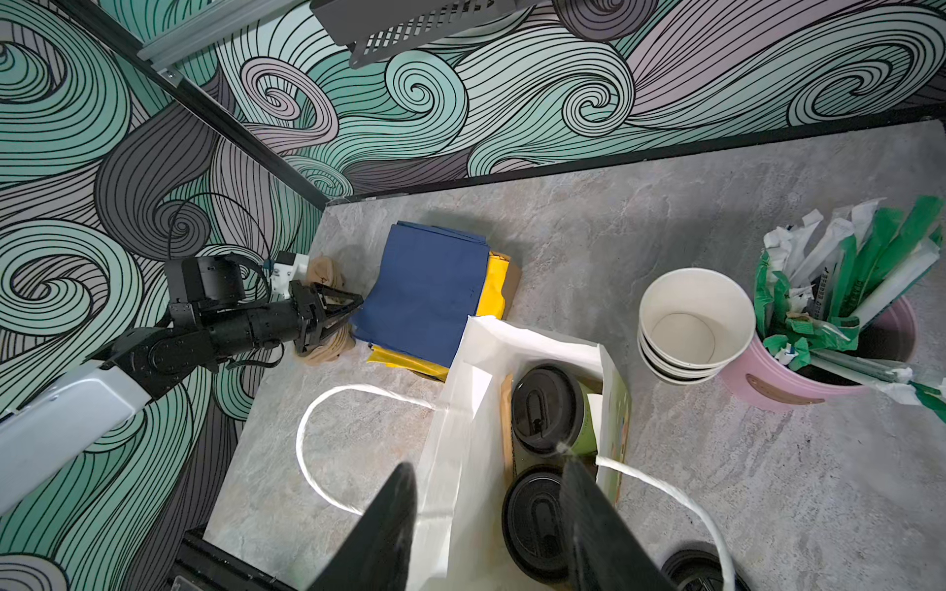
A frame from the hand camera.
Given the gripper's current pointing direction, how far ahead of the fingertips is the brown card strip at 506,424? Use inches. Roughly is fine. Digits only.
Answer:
7
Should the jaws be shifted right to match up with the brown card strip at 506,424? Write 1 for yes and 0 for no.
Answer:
1
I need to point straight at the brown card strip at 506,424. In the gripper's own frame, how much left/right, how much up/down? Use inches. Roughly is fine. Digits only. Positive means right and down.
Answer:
(1, 7)
